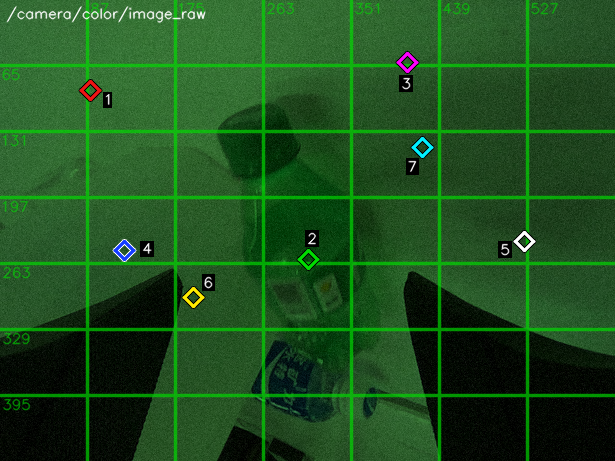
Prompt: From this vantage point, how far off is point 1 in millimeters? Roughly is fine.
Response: 242

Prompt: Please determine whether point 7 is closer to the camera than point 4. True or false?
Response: true

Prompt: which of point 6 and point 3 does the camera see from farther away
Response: point 6

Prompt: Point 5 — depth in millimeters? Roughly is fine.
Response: 168

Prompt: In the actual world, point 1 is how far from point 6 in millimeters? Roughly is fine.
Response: 159

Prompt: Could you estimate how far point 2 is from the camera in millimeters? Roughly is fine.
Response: 171

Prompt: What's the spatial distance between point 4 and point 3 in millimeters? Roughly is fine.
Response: 153

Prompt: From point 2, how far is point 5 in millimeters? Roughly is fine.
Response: 97

